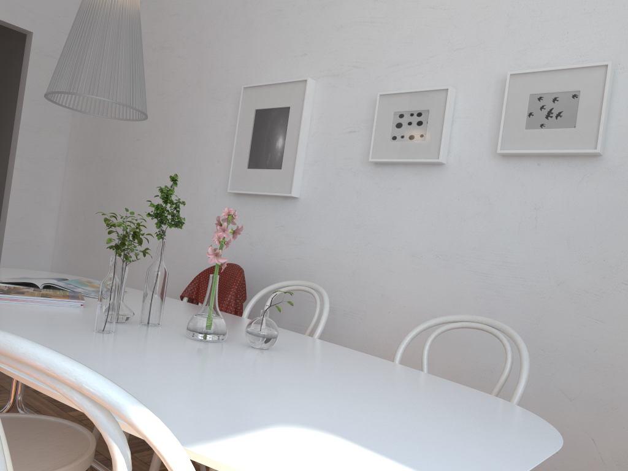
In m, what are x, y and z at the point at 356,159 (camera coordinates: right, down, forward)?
(0.17, -0.35, 2.23)

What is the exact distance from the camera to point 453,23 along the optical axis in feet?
6.58

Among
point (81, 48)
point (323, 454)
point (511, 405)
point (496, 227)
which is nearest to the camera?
point (323, 454)

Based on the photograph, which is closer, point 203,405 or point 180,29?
point 203,405

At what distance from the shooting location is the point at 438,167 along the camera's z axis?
6.53ft

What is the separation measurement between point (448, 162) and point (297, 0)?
1.16 m

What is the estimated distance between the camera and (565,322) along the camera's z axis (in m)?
1.67

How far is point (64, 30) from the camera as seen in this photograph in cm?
376

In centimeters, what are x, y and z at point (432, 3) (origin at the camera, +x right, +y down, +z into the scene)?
(45, -92, 207)

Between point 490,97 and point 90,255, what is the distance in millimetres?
2688

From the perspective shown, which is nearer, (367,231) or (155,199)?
(367,231)

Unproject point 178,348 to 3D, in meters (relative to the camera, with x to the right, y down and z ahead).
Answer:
(-0.31, 0.24, 1.25)

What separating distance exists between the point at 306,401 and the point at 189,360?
12.1 inches

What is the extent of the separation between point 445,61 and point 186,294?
1.47 m

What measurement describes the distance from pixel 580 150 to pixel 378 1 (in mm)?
1075

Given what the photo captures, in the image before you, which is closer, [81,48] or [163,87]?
[81,48]

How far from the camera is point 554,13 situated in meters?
1.78

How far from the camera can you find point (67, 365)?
0.51 m

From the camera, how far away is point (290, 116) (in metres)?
2.43

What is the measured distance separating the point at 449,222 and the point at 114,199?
2.27 meters

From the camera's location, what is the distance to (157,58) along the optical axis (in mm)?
3234

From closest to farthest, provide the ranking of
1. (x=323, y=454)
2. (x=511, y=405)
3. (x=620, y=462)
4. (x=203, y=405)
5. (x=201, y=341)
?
(x=323, y=454) → (x=203, y=405) → (x=511, y=405) → (x=201, y=341) → (x=620, y=462)

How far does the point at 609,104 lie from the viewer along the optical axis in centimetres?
165
